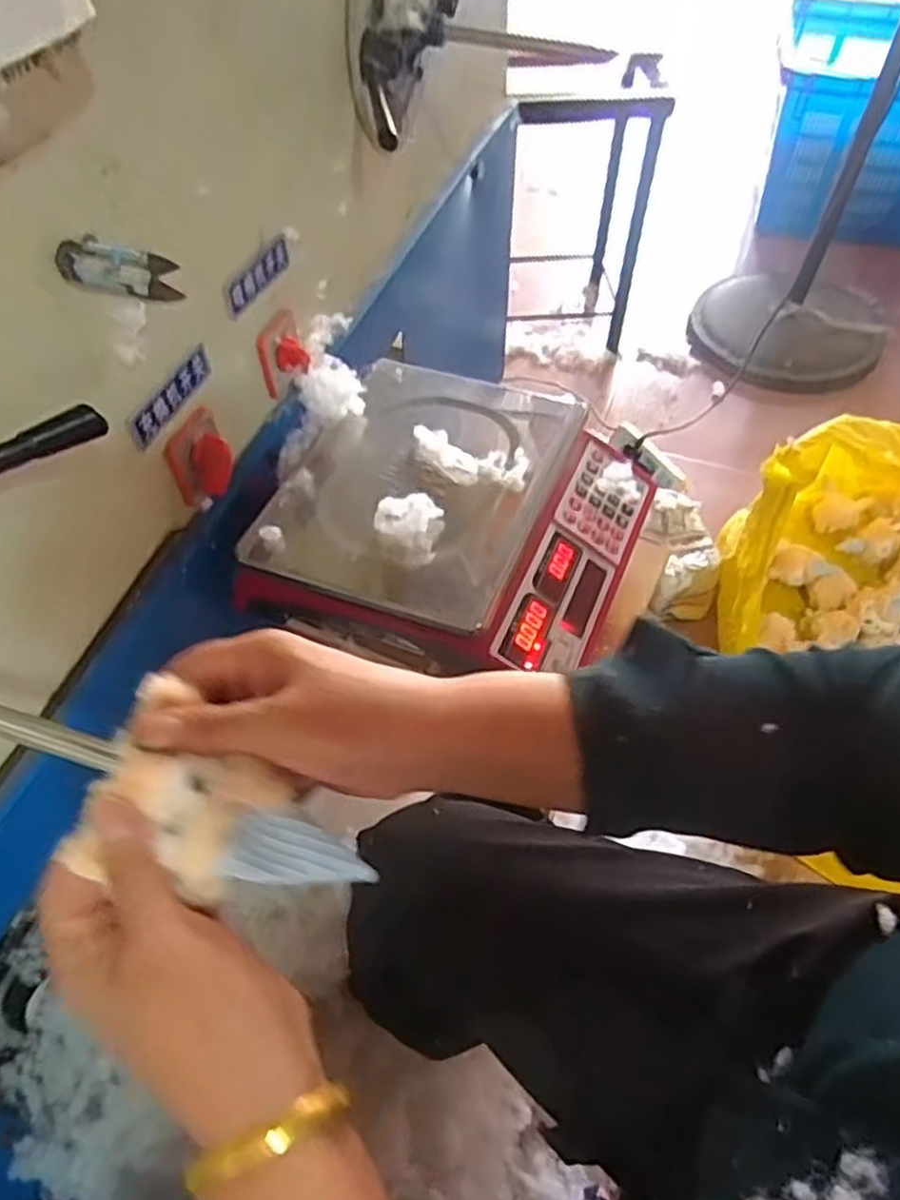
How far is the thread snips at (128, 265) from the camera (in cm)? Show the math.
Edges: (54, 257), (184, 294)
Actual size ≈ 8.9 cm
Apparent size = √((184 − 54)² + (294 − 257)²) = 135 px
Focal length ≈ 740 px
Depth = focal length × actual size ÷ apparent size = 740 × 8.9 ÷ 135 = 48.8 cm
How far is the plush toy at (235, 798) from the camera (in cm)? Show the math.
Edges: (115, 751), (377, 879)
Actual size ≈ 11.7 cm
Apparent size = √((377 − 115)² + (879 − 751)²) = 292 px
Depth = focal length × actual size ÷ apparent size = 740 × 11.7 ÷ 292 = 29.7 cm
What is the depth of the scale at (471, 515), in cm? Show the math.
Edges: (280, 457), (625, 572)
Actual size ≈ 33.9 cm
Apparent size = √((625 − 280)² + (572 − 457)²) = 364 px
Depth = focal length × actual size ÷ apparent size = 740 × 33.9 ÷ 364 = 68.9 cm
